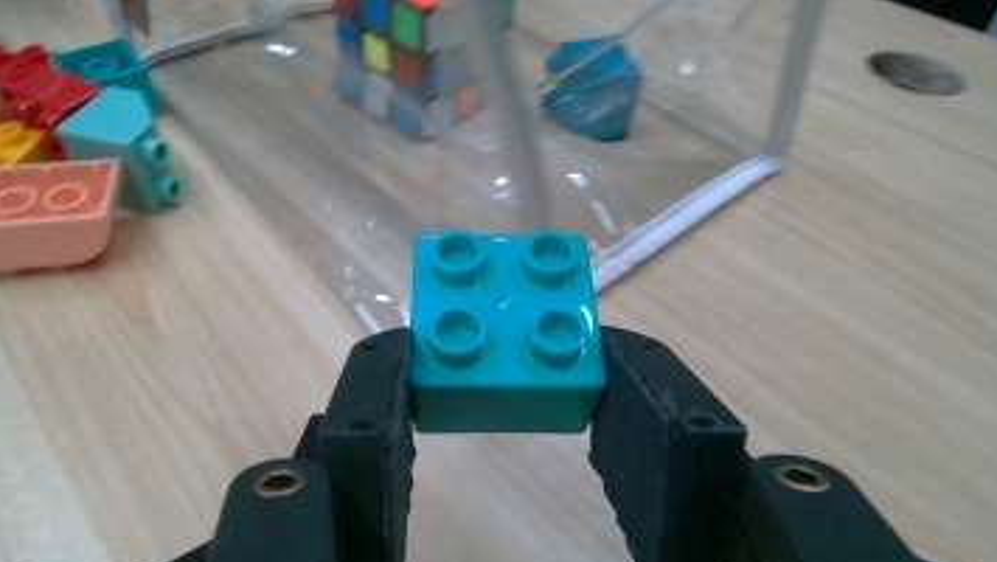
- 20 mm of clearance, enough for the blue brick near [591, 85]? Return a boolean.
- false
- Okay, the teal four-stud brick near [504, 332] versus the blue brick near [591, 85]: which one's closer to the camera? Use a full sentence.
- Out of the teal four-stud brick near [504, 332] and the blue brick near [591, 85], closest to the camera is the teal four-stud brick.
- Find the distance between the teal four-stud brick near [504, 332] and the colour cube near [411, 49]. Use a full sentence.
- A string stretched from the teal four-stud brick near [504, 332] to the colour cube would measure 188 mm.
